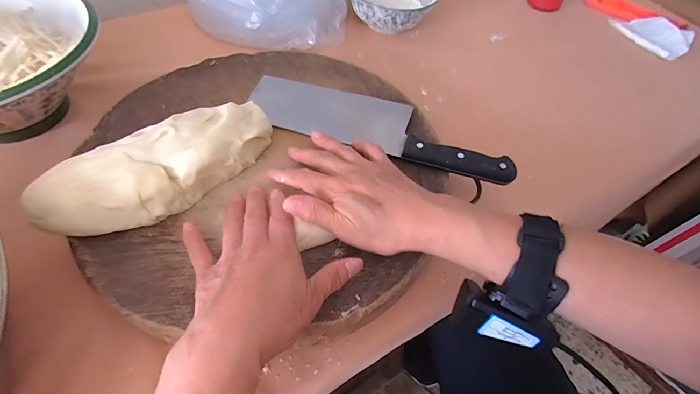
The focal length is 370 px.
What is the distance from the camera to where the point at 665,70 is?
0.627 metres

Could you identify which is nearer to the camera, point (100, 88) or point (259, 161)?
point (259, 161)

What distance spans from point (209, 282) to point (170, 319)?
53 millimetres

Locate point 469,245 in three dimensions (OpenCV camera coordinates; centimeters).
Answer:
(8.4, 3.4, 26.1)

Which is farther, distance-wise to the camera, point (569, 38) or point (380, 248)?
point (569, 38)

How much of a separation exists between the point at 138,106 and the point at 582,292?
0.437 metres

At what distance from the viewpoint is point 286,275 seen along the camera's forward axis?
0.247 metres

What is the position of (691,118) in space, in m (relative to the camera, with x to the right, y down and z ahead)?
(0.585, -0.134, 0.636)

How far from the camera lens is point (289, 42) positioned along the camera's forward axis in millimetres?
532

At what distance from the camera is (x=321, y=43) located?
543mm

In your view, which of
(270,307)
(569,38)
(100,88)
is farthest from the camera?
(569,38)

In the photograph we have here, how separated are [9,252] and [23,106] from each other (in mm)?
140

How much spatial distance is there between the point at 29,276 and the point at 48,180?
79mm

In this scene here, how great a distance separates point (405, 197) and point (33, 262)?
30.3cm

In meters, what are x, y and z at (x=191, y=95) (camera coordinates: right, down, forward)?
(-0.179, -0.115, 0.418)

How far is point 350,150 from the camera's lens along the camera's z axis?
346mm

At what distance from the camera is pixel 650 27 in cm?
65.2

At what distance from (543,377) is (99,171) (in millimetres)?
479

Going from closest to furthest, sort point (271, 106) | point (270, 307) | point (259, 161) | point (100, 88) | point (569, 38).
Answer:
point (270, 307), point (259, 161), point (271, 106), point (100, 88), point (569, 38)

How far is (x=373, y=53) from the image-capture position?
56.4 centimetres

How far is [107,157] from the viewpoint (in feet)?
0.978

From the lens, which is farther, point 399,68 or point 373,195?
point 399,68

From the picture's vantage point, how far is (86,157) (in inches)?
11.77
